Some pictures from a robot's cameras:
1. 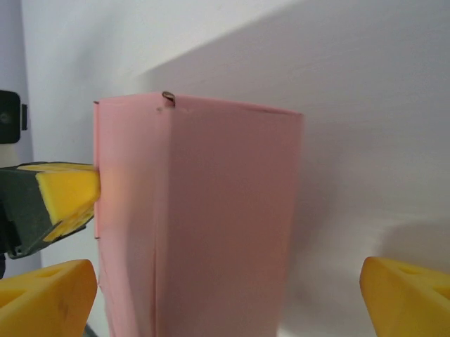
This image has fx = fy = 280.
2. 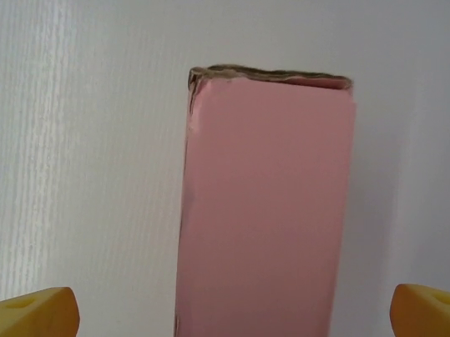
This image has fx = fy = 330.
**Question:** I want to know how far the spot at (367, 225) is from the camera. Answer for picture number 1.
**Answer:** About 101 millimetres

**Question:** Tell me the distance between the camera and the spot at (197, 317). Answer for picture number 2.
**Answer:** About 77 millimetres

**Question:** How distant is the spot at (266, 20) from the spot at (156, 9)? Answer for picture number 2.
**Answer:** About 57 millimetres

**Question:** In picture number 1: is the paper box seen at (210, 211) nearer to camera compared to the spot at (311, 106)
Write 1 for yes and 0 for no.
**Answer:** 1

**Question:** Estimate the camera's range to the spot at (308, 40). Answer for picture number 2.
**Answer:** About 174 millimetres

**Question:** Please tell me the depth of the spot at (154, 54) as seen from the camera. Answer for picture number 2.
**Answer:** About 170 millimetres

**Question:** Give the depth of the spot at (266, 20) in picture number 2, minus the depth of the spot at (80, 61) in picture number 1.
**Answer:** -143 millimetres

